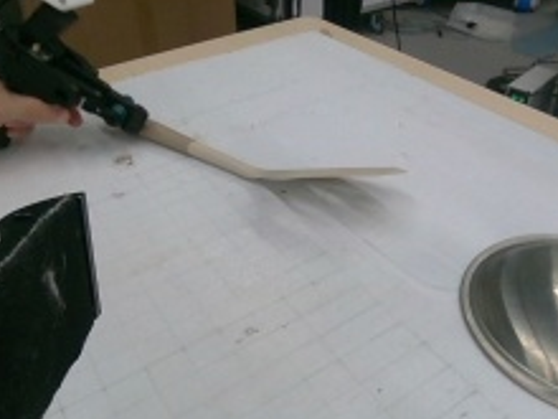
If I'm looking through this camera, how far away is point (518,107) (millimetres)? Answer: 555 millimetres
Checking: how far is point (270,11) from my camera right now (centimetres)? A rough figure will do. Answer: 233 centimetres
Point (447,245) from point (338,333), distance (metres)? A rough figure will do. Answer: 0.11 metres
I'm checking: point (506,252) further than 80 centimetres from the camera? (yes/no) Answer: No
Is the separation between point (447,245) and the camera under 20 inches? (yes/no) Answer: Yes
